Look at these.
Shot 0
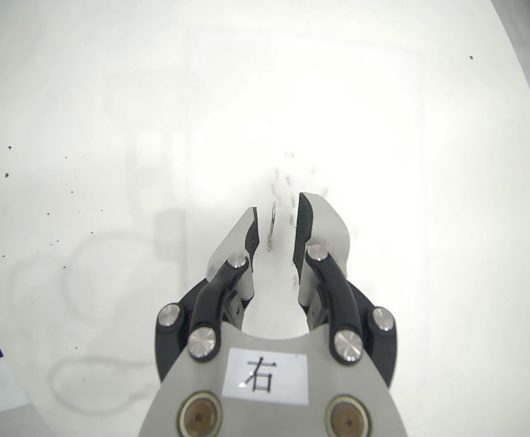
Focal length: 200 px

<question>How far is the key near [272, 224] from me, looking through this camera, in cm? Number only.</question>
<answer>14.2</answer>
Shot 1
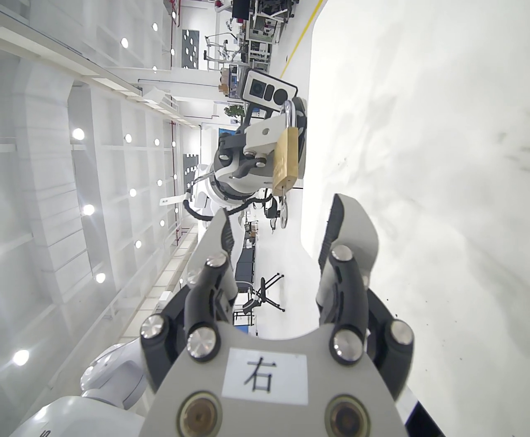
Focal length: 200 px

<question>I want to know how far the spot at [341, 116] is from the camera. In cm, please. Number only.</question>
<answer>36.2</answer>
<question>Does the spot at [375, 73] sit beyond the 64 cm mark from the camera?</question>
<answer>No.</answer>
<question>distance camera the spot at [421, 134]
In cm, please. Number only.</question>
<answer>19.7</answer>
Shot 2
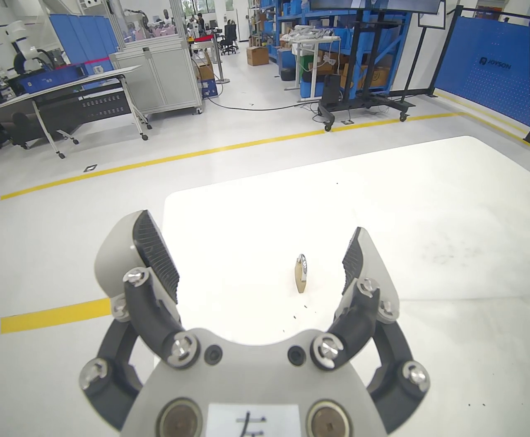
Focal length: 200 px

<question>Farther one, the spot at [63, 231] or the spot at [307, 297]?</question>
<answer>spot at [63, 231]</answer>
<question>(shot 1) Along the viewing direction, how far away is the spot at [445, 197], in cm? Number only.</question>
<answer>17.3</answer>
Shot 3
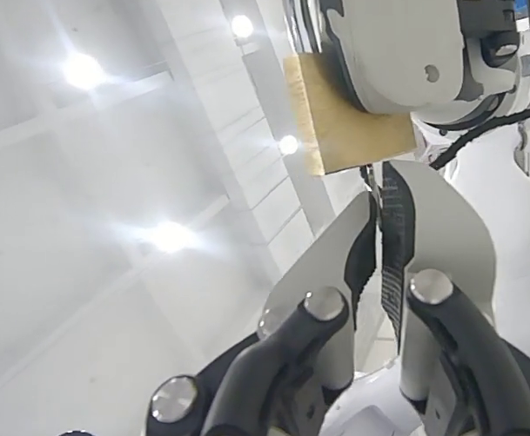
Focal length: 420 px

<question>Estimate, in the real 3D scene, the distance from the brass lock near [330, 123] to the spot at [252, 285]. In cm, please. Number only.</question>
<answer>488.9</answer>
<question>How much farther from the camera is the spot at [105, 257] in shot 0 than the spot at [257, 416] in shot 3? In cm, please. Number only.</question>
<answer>5.0</answer>
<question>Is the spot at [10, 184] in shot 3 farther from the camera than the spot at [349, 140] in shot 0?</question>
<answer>Yes.</answer>
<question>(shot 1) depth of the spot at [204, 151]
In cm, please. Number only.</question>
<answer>585.4</answer>
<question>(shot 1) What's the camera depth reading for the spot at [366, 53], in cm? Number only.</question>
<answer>27.9</answer>
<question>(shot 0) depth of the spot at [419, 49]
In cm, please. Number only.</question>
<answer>16.3</answer>
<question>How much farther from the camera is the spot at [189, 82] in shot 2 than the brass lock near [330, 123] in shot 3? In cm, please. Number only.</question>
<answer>257.5</answer>
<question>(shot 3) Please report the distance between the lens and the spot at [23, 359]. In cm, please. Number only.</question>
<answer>306.8</answer>
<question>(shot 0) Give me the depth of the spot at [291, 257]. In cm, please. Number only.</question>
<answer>14.4</answer>
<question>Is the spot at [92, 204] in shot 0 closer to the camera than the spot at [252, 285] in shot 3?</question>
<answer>Yes.</answer>
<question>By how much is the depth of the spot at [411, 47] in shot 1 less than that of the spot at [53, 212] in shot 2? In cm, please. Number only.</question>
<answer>140.8</answer>
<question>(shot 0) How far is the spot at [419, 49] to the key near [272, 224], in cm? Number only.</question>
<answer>19.8</answer>
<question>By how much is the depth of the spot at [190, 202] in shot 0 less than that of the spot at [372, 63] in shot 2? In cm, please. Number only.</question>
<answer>200.4</answer>
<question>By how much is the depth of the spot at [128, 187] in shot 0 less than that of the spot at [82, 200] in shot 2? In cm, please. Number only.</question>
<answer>155.2</answer>
